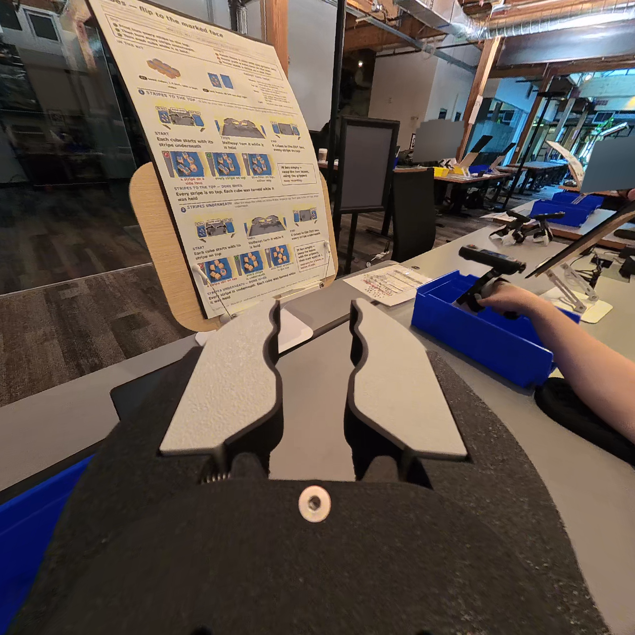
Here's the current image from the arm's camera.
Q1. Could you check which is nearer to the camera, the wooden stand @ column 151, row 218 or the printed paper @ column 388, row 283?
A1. The nearer to the camera, of the wooden stand @ column 151, row 218 and the printed paper @ column 388, row 283, is the wooden stand.

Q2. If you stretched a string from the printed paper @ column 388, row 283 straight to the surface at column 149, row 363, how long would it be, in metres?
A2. The direct distance between the printed paper @ column 388, row 283 and the surface at column 149, row 363 works out to 0.686 m.

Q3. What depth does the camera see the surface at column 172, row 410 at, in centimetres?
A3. The estimated depth of the surface at column 172, row 410 from the camera is 7.0 cm.

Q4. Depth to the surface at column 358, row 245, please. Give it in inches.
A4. The surface at column 358, row 245 appears at a camera distance of 130.1 in.

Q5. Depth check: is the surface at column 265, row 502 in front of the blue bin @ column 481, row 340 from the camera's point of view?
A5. yes

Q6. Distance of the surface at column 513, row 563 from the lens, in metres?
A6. The camera is separated from the surface at column 513, row 563 by 0.043 m.

